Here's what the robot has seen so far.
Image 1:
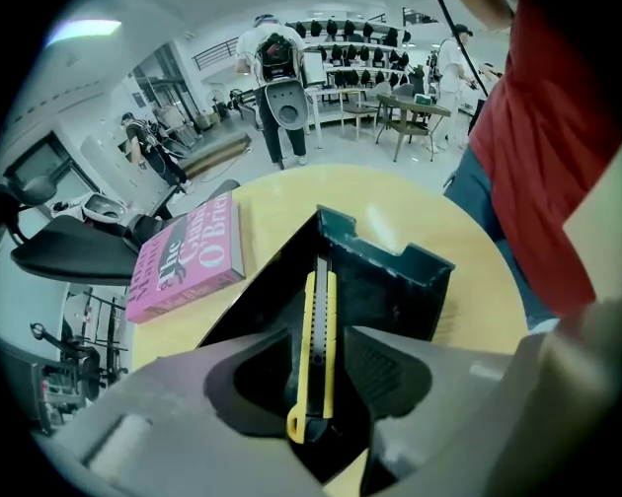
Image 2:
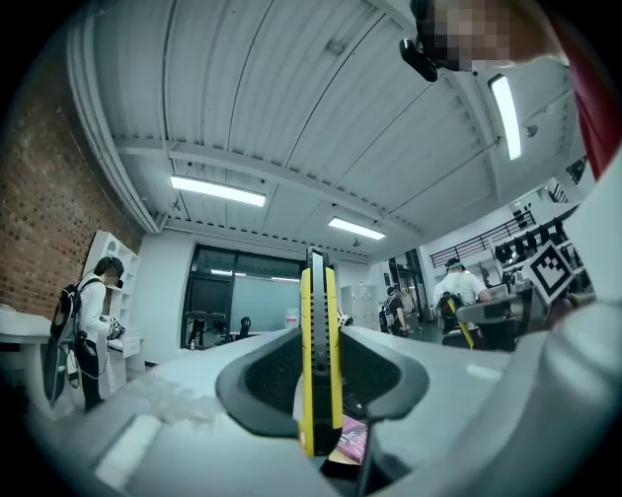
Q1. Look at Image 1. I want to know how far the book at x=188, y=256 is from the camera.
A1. 16.3 cm

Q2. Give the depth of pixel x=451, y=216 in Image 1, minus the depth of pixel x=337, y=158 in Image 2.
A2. -145.0 cm

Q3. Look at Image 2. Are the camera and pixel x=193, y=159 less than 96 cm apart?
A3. no

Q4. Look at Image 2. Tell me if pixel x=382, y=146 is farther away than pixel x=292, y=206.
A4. no

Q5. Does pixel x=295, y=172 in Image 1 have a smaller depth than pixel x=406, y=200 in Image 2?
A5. yes

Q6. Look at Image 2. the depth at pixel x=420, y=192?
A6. 201.3 cm

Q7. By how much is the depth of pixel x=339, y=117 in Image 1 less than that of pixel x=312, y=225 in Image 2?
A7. 98.5 cm

